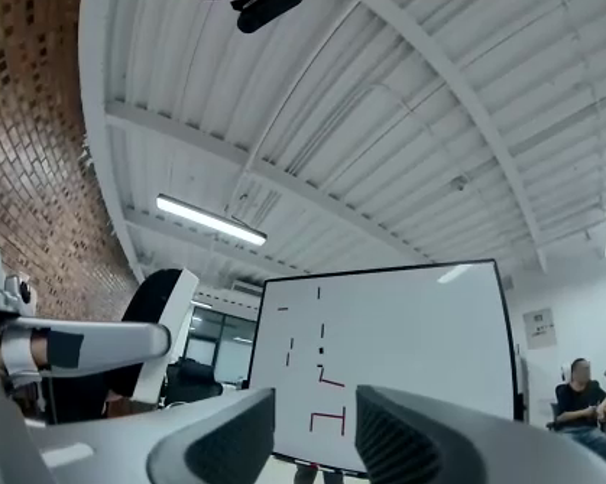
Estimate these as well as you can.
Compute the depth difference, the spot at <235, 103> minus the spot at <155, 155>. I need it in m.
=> -0.43 metres
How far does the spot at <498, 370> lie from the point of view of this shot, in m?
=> 0.55 metres
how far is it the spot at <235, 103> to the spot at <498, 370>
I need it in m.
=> 2.28 metres
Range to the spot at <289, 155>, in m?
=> 1.98 metres
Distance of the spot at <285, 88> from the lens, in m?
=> 1.39 metres
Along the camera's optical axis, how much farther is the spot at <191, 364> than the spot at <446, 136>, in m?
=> 0.24 metres
